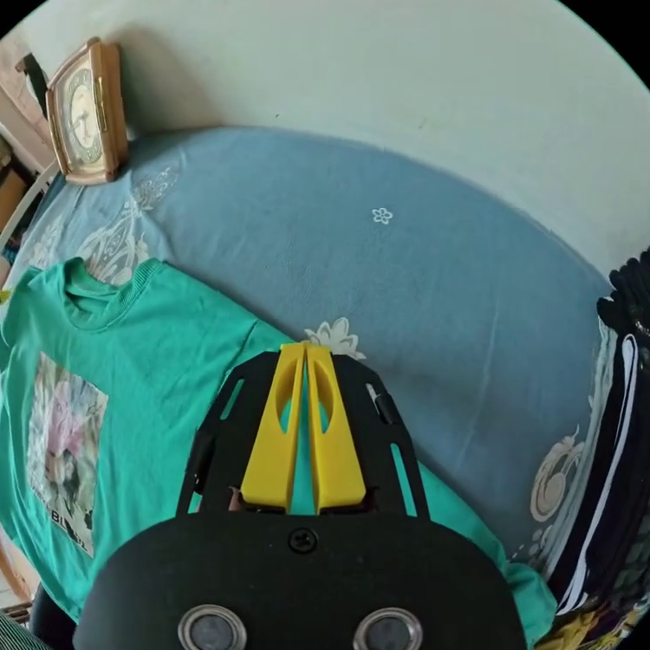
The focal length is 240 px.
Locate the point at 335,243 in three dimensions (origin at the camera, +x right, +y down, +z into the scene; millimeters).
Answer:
(12, -82, 241)

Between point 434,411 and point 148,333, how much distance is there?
0.969ft

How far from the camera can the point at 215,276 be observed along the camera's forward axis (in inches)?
9.38

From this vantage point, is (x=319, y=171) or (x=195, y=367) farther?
(x=319, y=171)

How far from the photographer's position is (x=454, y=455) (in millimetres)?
178

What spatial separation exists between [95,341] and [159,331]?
11.7 centimetres

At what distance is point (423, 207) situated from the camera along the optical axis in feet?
0.824

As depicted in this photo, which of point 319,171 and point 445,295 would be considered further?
point 319,171

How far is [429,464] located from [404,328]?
0.123 metres

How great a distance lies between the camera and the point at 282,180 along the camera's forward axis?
27.6 centimetres

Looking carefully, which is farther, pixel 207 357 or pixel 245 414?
pixel 207 357

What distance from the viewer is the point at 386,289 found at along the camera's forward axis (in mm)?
224

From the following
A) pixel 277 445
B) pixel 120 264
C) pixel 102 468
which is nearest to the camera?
pixel 277 445

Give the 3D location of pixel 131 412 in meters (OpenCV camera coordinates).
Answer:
(-0.203, 0.088, 0.191)

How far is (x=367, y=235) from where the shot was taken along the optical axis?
242mm

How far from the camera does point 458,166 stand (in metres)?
0.277

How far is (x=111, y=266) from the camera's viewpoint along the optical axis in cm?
26.1

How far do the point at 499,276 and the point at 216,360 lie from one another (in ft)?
0.988

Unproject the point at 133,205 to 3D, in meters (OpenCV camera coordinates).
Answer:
(-0.305, -0.207, 0.295)

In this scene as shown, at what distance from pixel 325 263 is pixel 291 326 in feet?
0.234

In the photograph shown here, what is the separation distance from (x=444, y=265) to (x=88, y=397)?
0.437m

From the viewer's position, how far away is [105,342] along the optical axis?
218 millimetres

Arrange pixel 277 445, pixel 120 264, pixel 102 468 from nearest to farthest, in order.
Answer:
1. pixel 277 445
2. pixel 102 468
3. pixel 120 264
